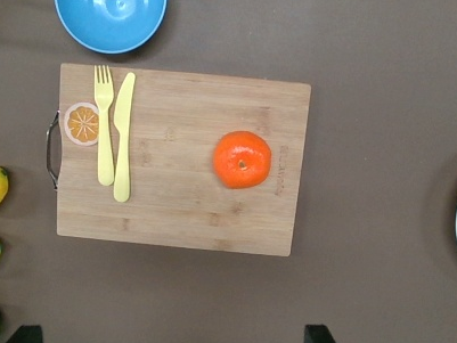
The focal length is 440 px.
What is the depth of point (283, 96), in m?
0.57
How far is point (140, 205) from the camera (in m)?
0.60
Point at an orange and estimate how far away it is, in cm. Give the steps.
Location: (241, 160)
Endpoints: (213, 160), (270, 160)
Span in pixels = 270 − 213 = 57 px
True span ≈ 6.9 cm
Distance from the camera = focal length × true span / span in pixels = 440 × 6.9 / 57 = 53.3 cm
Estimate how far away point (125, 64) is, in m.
0.59
